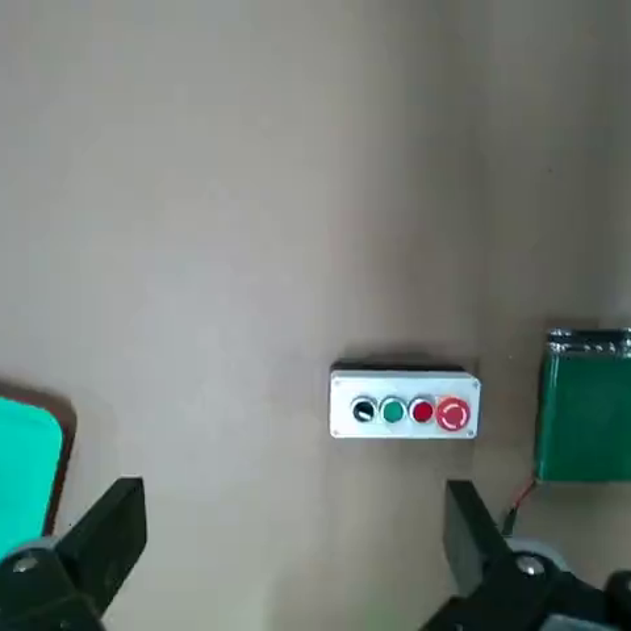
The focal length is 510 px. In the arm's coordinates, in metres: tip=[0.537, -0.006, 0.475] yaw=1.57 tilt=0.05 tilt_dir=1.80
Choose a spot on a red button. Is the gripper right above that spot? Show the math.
Red button: at (452, 410)
Where the gripper would land: (307, 318)
Offset right in the picture ≈ 0.160 m
Offset up in the picture ≈ -0.095 m
Picture right, in the arm's axes = (cos(yaw), sin(yaw)) = (cos(1.57), sin(1.57)) = (0.001, 1.000)
Picture up, in the arm's axes = (-sin(yaw), cos(yaw)) = (-1.000, 0.001)
Move = offset right × picture right + offset up × picture up = 0.160 × (0.001, 1.000) + (-0.095) × (-1.000, 0.001) = (0.095, 0.160) m
New position = tip + move = (0.537, -0.006) + (0.095, 0.160) = (0.632, 0.154) m
Length of the move = √(0.095² + 0.160²) = 0.186 m
Lined up (within 0.02 m)? 0.186 ≥ 0.02, so no
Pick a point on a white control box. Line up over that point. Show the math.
White control box: at (373, 404)
Where the gripper would land: (307, 318)
Offset right in the picture ≈ 0.074 m
Offset up in the picture ≈ -0.089 m
Picture right, in the arm's axes = (cos(yaw), sin(yaw)) = (cos(1.57), sin(1.57)) = (0.001, 1.000)
Picture up, in the arm's axes = (-sin(yaw), cos(yaw)) = (-1.000, 0.001)
Move = offset right × picture right + offset up × picture up = 0.074 × (0.001, 1.000) + (-0.089) × (-1.000, 0.001) = (0.089, 0.074) m
New position = tip + move = (0.537, -0.006) + (0.089, 0.074) = (0.626, 0.068) m
Length of the move = √(0.089² + 0.074²) = 0.116 m
Lined up already (within 0.02 m)? 0.116 ≥ 0.02, so no
